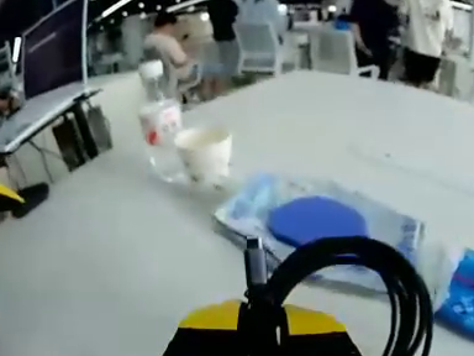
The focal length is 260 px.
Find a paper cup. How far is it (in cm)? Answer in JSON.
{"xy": [198, 157], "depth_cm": 28.8}
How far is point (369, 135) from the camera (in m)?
0.453
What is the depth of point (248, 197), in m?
0.298
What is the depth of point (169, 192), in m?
0.353
